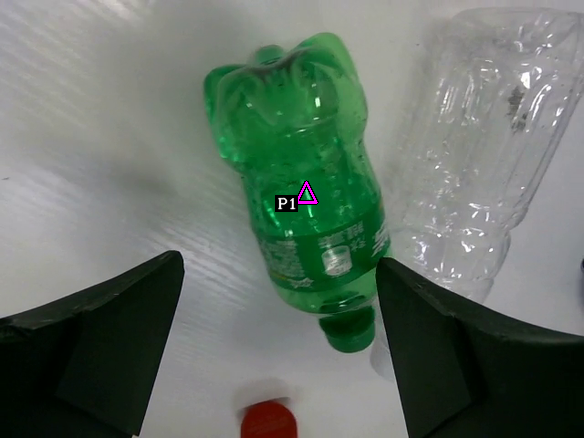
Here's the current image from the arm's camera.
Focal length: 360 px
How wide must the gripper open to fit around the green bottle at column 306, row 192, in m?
0.056 m

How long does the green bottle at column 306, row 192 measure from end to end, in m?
0.160 m

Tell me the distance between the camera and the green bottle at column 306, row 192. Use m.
0.132 m

